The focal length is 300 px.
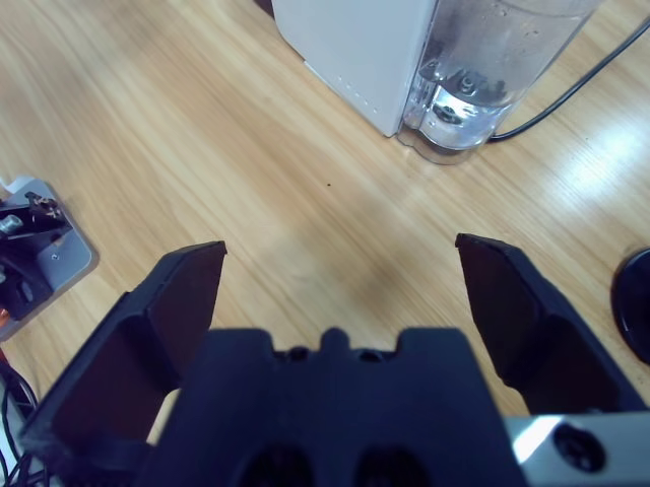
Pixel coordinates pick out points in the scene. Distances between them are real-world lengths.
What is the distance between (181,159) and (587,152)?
0.39 metres

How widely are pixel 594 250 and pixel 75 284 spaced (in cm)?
45.3

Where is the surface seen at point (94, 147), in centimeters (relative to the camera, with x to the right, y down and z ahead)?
(-23.1, -10.7, 28.9)

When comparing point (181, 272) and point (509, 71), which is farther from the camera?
point (509, 71)

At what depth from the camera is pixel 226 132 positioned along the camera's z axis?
293 millimetres

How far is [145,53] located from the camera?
0.32 metres

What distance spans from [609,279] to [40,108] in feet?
1.88

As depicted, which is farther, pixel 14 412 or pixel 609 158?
pixel 609 158

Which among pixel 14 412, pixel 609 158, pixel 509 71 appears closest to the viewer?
pixel 509 71

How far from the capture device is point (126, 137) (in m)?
0.29

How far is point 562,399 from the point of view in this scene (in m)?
0.07

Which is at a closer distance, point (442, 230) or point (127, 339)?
point (127, 339)

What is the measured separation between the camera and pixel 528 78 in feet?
0.62

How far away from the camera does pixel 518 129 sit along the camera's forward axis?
0.948ft

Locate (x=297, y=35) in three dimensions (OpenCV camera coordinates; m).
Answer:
(-0.035, -0.217, 0.292)

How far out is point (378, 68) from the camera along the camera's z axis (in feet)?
0.77

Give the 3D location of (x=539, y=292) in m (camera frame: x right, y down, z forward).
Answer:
(0.054, 0.009, 0.078)

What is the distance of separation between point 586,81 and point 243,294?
0.41 meters

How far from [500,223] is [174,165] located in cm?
30.5

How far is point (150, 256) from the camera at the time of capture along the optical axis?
26.2cm

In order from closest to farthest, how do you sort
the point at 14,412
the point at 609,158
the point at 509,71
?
1. the point at 509,71
2. the point at 14,412
3. the point at 609,158

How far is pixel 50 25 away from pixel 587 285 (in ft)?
2.07

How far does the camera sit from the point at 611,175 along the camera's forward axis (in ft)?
0.93
